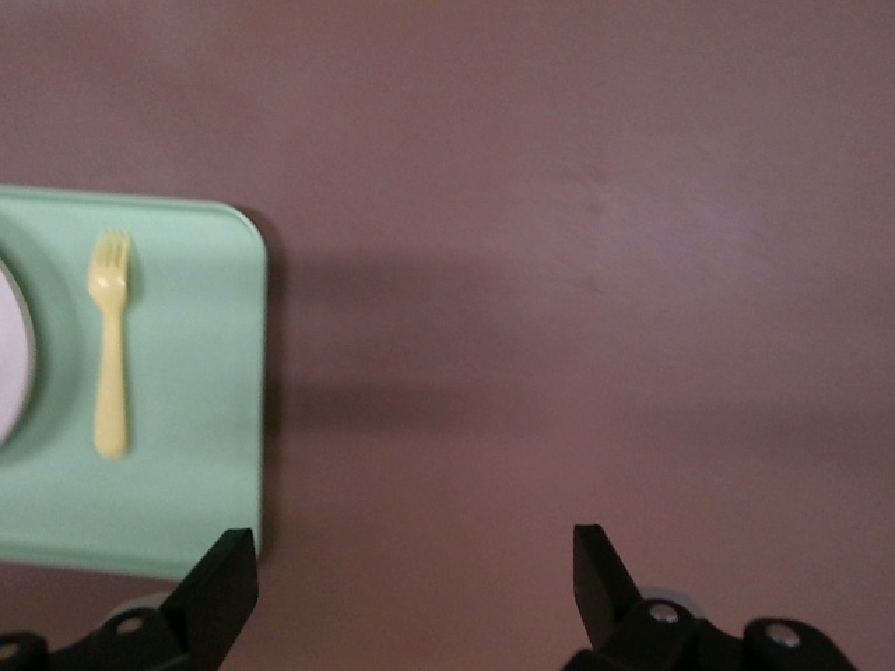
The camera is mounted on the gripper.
**Identify whether the fork is left or right of the gripper in the image. Tell me briefly.**
That's left.

**Identify whether the tray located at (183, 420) is left or right of the gripper in the image. Tell me briefly.**
That's left.

**how much further forward from the jaw tips to the tray
Tell me briefly.**
8.7 inches in the pointing direction.

**What is the depth gap between the gripper fingertips and the fork, along the approach direction only? Tell me briefly.**
The fork: 8.6 inches.

